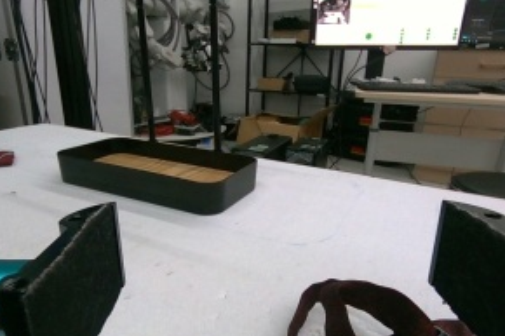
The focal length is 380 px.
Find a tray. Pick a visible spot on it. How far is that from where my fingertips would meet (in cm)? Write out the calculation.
Where the fingertips would meet: at (266, 228), depth ≈ 11.2 cm
Tray: at (178, 166), depth ≈ 42.8 cm
Forward = object depth - fingertip depth = 42.8 - 11.2 = 31.6 cm
Right of the fingertips ≈ -7.4 cm
Down from the fingertips ≈ -5.2 cm
Distance = √(forward² + right² + down²) = √(31.6² + (-7.4)² + (-5.2)²) = 32.9 cm
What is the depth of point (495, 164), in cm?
173.9
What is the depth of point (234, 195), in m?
0.346
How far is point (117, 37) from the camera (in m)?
2.453
